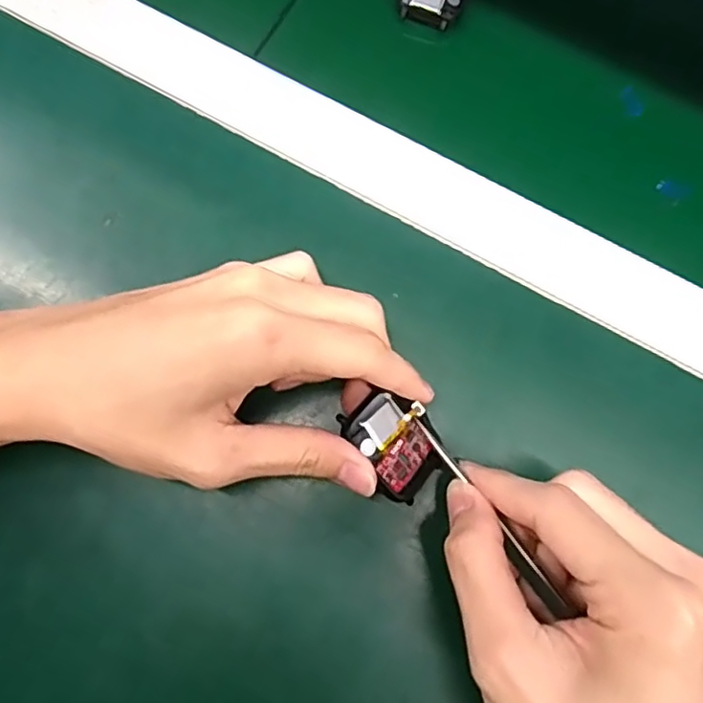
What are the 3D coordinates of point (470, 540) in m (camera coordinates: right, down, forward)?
(0.044, 0.070, 0.229)

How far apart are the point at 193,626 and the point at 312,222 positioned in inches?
7.40

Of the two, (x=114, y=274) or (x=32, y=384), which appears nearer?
(x=32, y=384)

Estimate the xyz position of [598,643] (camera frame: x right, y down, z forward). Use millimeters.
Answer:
(80, 94, 200)

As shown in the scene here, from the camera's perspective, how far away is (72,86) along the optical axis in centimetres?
31.0

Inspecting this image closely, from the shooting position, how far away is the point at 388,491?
0.26 m

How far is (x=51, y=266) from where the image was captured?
0.29 metres

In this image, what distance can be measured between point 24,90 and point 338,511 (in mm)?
265

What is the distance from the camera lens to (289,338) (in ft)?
0.71

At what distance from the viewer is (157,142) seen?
0.31 metres

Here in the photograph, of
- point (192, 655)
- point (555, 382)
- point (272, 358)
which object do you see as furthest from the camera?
point (555, 382)

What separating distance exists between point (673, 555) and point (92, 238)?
278mm

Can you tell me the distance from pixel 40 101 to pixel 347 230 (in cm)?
17.3

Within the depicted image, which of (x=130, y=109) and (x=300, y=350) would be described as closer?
(x=300, y=350)

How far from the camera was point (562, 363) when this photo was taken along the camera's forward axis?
28.7 cm

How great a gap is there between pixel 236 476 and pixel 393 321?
0.343 ft

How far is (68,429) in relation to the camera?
0.724 feet

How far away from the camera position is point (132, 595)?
261 millimetres

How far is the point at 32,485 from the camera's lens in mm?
269

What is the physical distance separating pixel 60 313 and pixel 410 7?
242 mm

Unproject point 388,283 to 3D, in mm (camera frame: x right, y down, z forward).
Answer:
(18, -33, 292)

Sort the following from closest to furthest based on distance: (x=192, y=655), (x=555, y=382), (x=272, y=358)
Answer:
(x=272, y=358), (x=192, y=655), (x=555, y=382)

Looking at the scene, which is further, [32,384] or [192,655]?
[192,655]
